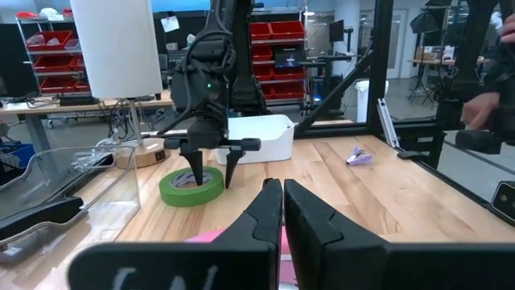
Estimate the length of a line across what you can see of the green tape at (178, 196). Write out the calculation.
True size: about 11.3 cm
Edge pixels: (159, 189), (223, 184)
Apparent size = sqrt((223 - 159)^2 + (189 - 184)^2) = 64 px
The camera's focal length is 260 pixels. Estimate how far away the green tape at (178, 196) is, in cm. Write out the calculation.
Depth = focal length * true size / apparent size = 260 * 11.3 / 64 = 45.9 cm
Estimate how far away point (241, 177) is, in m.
0.552
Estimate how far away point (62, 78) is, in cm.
438.8
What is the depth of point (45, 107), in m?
1.968
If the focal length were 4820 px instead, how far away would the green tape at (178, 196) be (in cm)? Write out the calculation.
Depth = focal length * true size / apparent size = 4820 * 11.3 / 64 = 851.0 cm
